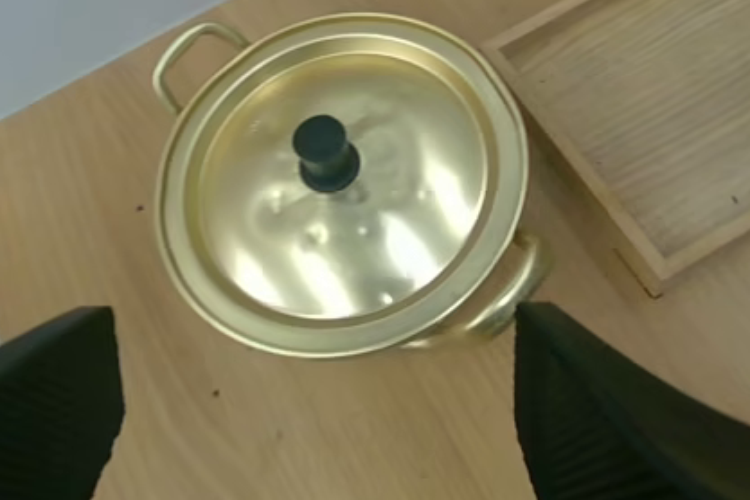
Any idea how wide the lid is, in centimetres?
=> Around 16.7cm
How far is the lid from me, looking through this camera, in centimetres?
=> Around 29.6cm
